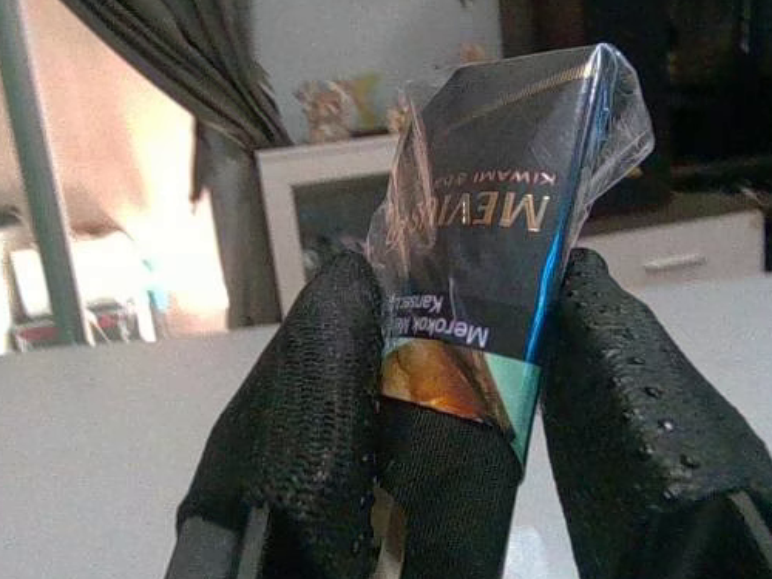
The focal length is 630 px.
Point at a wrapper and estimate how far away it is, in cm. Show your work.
Location: (513, 142)
Edges: (412, 402), (555, 52)
Span in pixels = √((555 − 412)² + (402 − 52)²) = 378 px
Real span ≈ 5.7 cm
Depth = focal length × real span ÷ span in pixels = 630 × 5.7 ÷ 378 = 9.5 cm
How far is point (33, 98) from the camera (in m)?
1.290
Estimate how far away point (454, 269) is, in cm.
8.9
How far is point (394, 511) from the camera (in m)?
0.079
